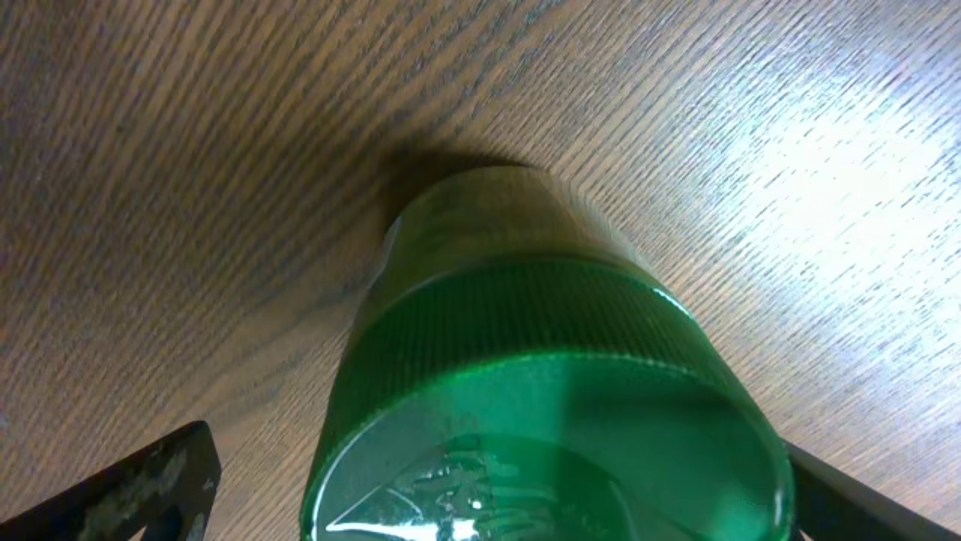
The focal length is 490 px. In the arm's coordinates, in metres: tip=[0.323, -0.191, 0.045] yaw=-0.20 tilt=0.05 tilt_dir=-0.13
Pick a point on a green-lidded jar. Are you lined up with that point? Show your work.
Green-lidded jar: pixel (545, 415)
Where the gripper would land: (468, 311)
Offset right in the image ≈ 0.008 m
Offset up in the image ≈ 0.033 m (as if seen from straight overhead; perspective puts the point's pixel below the landing spot)
Image right, in the arm's axes = (cos(yaw), sin(yaw)) = (cos(-0.20), sin(-0.20)) = (0.980, -0.199)
Image up, in the arm's axes = (-sin(yaw), cos(yaw)) = (0.199, 0.980)
Move = offset right · image right + offset up · image up = 0.008 · (0.980, -0.199) + 0.033 · (0.199, 0.980) = (0.014, 0.031) m
Target = tip + move = (0.323, -0.191) + (0.014, 0.031) = (0.337, -0.160) m
Length of the move = √(0.014² + 0.031²) = 0.034 m
Lined up (within 0.02 m)? 0.034 ≥ 0.02, so no
